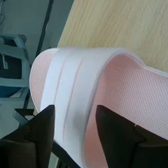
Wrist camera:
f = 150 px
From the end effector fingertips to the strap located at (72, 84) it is 0.02 m.
